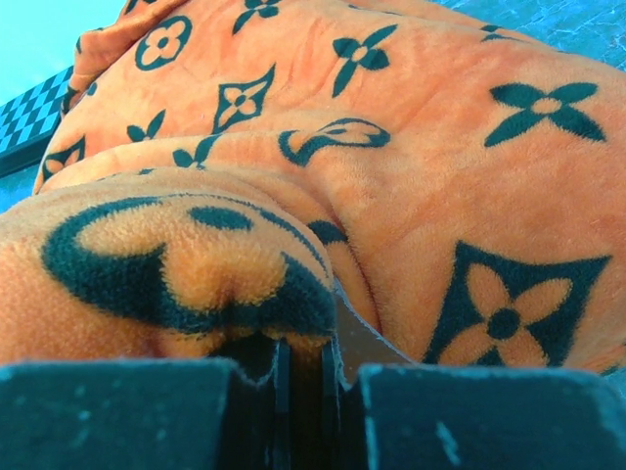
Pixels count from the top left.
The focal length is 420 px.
| point x=393, y=80 depth (from camera) | 24 centimeters |
| point x=362, y=178/point x=254, y=90 closer to camera | point x=362, y=178 |
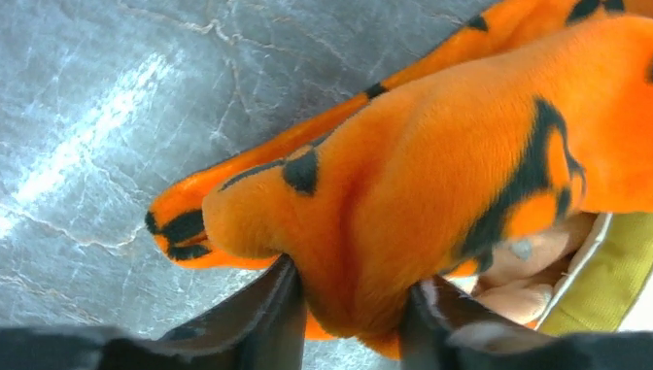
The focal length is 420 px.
| point x=437, y=293 depth (from camera) | 9 centimeters |
| point x=172, y=262/point x=635, y=110 closer to camera | point x=635, y=110 |
